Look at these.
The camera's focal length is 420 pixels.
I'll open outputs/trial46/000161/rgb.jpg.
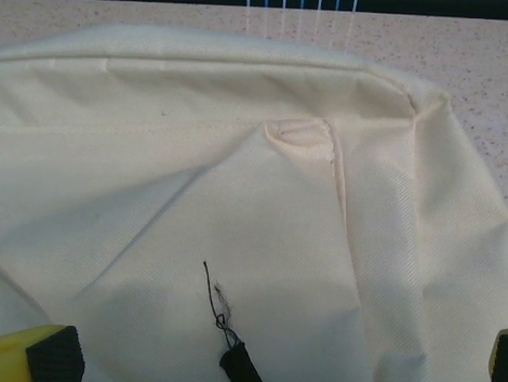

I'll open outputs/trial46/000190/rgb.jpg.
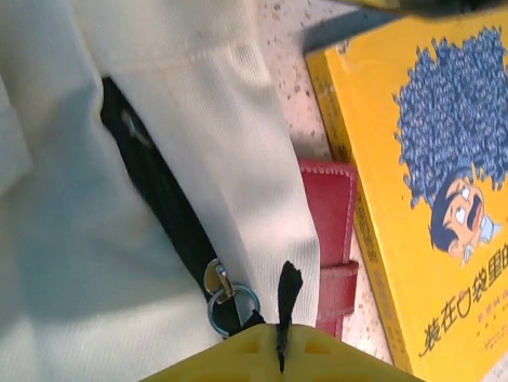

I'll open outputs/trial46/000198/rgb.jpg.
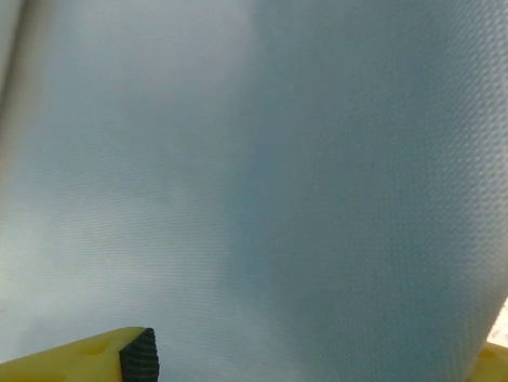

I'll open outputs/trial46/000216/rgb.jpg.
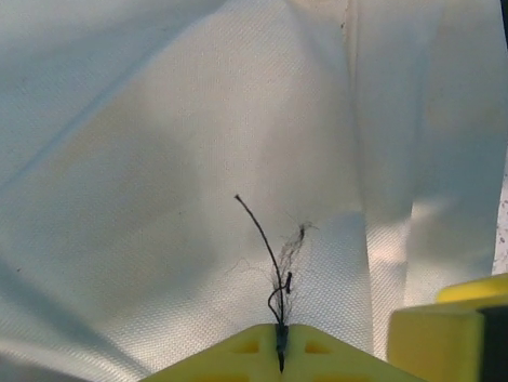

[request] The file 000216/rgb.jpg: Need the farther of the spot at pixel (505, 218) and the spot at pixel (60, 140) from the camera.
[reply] spot at pixel (505, 218)
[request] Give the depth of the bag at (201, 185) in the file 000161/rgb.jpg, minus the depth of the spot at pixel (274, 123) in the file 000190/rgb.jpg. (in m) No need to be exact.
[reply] 0.06
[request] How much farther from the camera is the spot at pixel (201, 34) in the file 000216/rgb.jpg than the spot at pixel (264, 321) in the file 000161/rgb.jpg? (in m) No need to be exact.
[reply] 0.04
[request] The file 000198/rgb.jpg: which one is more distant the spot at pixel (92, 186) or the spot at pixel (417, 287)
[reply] spot at pixel (92, 186)
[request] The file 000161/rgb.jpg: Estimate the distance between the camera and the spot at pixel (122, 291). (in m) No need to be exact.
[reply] 0.17
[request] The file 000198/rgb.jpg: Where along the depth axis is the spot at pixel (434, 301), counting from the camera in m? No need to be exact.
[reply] 0.07
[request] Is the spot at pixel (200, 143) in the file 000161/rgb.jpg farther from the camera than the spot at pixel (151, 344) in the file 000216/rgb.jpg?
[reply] yes
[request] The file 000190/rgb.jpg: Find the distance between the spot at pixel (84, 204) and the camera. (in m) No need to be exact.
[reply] 0.11
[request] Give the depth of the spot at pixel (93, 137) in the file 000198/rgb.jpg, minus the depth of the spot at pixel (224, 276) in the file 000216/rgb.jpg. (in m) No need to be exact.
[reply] -0.06
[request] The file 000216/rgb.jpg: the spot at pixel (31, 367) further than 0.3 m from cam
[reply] no
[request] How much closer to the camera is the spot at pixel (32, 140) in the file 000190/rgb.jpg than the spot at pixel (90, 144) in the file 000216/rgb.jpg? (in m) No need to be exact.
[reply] 0.09
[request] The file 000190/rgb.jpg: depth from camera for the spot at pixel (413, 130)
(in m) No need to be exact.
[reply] 0.19
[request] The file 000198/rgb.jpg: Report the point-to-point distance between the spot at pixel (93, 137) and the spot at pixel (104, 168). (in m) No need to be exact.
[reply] 0.01
